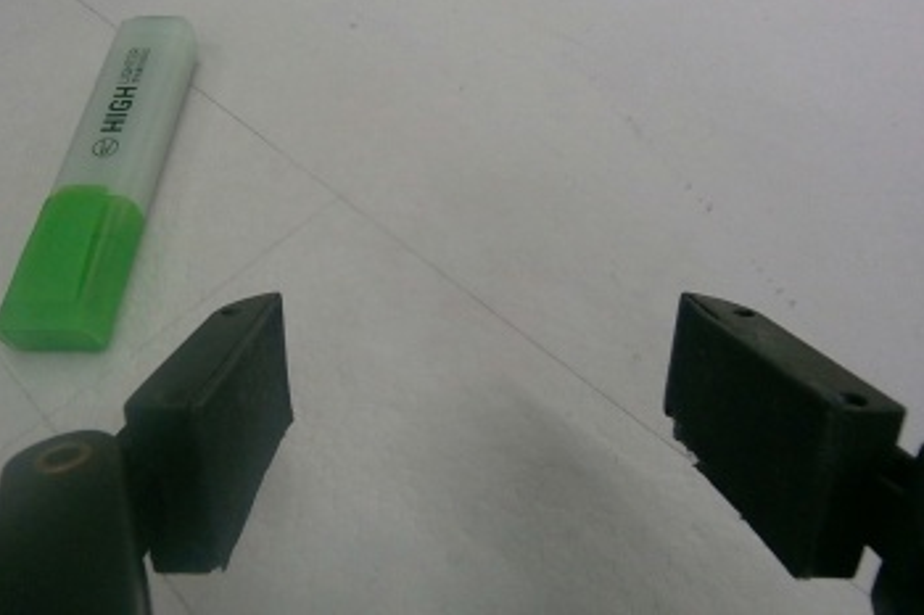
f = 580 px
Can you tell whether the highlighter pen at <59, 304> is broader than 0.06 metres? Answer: no
